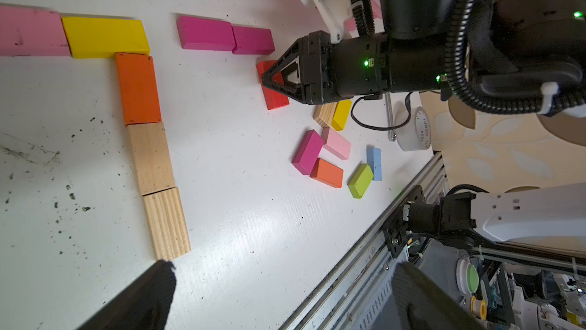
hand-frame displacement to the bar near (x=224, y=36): Left 7 centimetres; up 7 centimetres; forward 23 centimetres
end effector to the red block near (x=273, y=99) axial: 24 centimetres
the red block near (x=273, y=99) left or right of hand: Left
